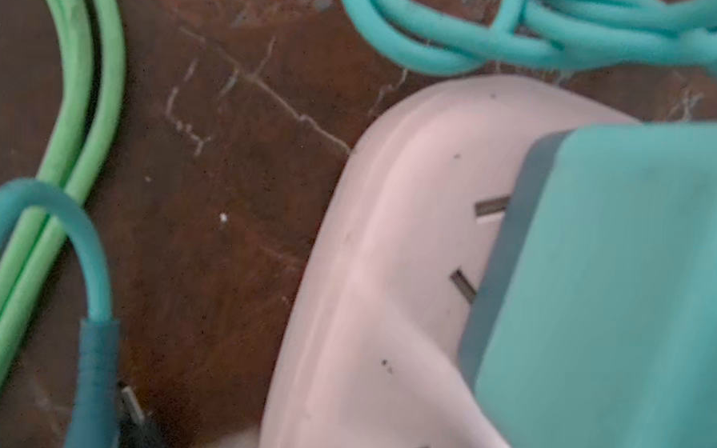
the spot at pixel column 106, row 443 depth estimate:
0.10 metres.
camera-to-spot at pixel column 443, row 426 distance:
0.09 metres.
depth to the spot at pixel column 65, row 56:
0.10 metres.
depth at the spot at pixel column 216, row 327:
0.11 metres.
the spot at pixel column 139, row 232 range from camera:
0.11 metres.
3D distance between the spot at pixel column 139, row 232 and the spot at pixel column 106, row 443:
0.04 metres.
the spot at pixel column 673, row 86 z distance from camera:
0.13 metres.
